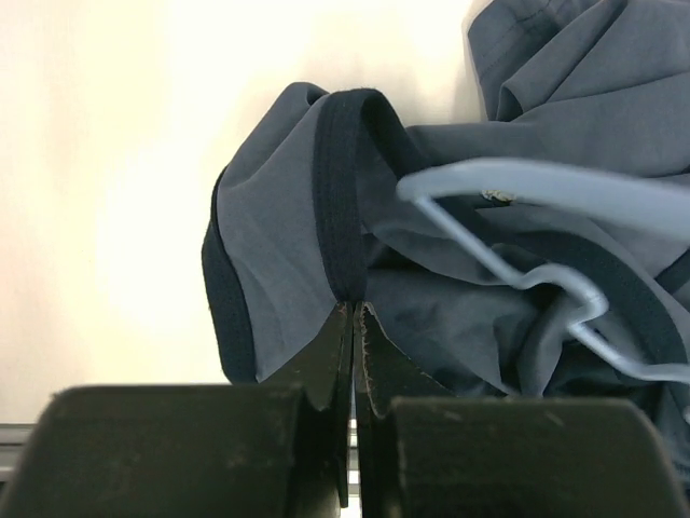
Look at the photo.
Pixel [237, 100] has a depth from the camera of 8.8 in.
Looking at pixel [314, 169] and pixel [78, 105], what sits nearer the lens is pixel [314, 169].
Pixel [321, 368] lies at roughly 3.5 in from the camera.
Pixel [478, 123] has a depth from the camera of 7.7 in.
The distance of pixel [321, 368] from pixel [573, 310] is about 5.9 in.
